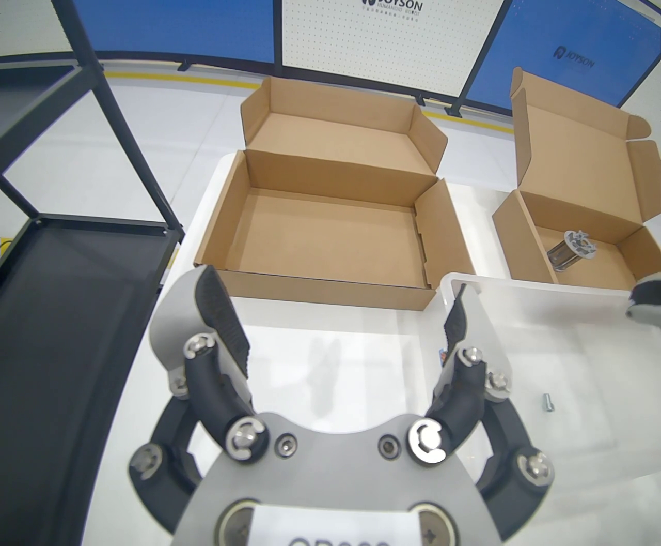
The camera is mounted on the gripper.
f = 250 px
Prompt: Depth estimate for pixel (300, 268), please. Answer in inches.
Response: 13.8

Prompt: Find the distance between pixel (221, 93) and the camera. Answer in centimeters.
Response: 154.3

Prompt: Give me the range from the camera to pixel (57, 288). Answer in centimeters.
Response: 46.9

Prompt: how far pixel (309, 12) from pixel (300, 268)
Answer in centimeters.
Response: 190.1

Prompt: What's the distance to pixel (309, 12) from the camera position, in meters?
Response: 1.395

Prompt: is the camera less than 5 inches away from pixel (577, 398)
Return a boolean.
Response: False

